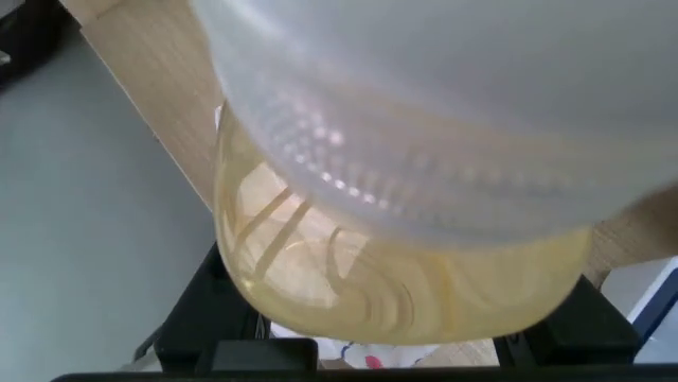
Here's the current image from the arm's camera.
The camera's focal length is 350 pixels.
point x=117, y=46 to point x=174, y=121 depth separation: 66 millimetres.
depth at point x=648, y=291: 205 millimetres.
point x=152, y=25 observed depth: 451 millimetres.
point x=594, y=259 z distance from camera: 276 millimetres.
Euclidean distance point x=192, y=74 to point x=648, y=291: 451 millimetres.
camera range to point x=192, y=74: 404 millimetres.
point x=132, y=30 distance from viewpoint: 451 millimetres.
